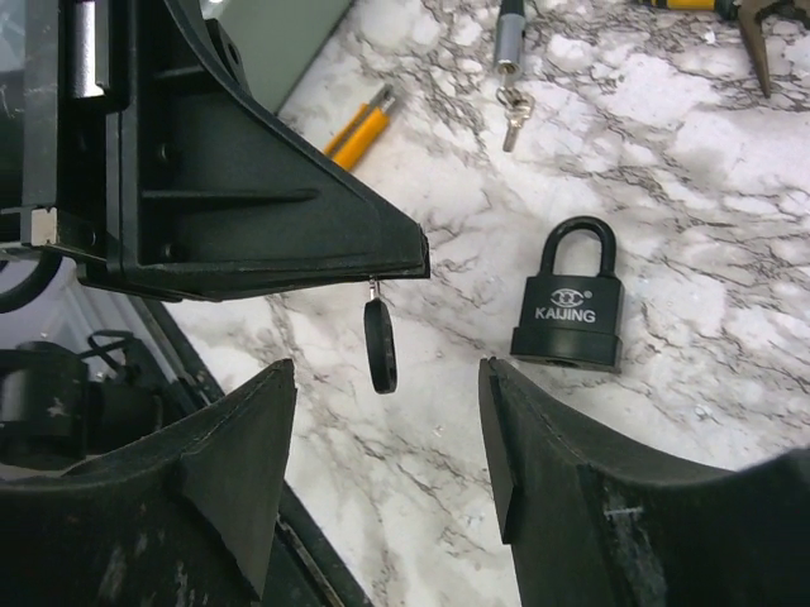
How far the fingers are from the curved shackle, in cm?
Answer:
18.7 cm.
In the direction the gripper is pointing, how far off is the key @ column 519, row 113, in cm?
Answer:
24.1 cm.
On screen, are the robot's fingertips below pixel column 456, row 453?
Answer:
No.
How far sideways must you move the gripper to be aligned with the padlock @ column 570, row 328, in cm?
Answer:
9.1 cm to the right.
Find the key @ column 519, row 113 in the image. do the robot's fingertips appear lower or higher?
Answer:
Lower.
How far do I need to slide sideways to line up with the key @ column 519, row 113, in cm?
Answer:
8.3 cm to the right.
